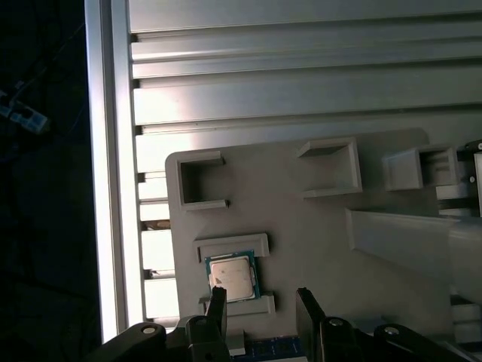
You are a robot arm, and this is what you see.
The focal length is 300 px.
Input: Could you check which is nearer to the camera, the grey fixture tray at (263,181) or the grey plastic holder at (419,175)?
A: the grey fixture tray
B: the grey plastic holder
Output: B
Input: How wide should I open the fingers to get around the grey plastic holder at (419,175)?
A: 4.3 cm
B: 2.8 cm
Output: B
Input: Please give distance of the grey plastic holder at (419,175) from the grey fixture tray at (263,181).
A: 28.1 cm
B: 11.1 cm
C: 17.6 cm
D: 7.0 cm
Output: B
